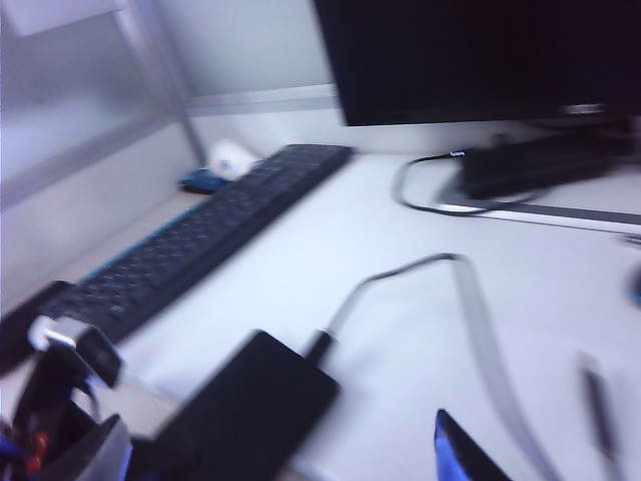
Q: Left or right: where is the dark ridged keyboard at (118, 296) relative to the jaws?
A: Left
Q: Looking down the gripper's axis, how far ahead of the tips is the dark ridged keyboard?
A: ~12.5 in
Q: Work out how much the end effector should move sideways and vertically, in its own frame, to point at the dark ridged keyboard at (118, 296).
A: Left 8.6 in, then down 8.9 in
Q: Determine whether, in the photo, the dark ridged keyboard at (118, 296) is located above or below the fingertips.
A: Above
